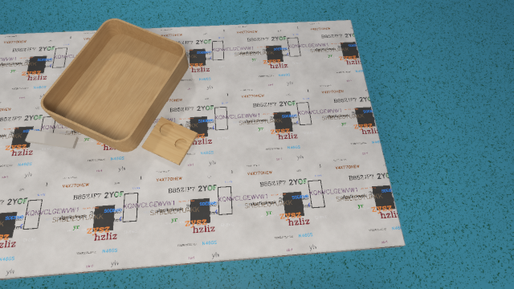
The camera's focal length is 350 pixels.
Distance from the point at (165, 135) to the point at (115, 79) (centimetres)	18.3
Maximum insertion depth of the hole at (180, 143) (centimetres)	0.5
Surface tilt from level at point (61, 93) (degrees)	89
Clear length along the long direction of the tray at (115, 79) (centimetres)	25.2
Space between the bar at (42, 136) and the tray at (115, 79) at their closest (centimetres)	1.1
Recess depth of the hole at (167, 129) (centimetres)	0.5
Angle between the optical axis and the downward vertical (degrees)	24
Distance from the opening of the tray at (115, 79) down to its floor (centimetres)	4.6
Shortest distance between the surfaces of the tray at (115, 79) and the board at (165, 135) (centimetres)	1.0
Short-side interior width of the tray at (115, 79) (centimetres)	19.7
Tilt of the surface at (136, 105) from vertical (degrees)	90
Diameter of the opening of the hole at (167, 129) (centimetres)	3.1
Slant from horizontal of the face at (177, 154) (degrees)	1
